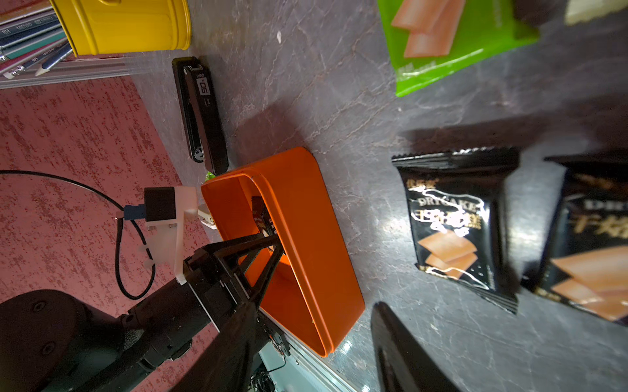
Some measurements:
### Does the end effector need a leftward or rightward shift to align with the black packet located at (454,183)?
From what I can see, right.

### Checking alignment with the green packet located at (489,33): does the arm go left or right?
Right, I think.

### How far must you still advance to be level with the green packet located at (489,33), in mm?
34 mm in the pointing direction.

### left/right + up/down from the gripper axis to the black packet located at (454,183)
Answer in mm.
The gripper should go 70 mm right and 43 mm up.

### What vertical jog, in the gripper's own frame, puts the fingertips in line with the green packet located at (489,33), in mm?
You'd move 100 mm up.

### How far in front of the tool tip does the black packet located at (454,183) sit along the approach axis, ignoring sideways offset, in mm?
Around 37 mm forward.

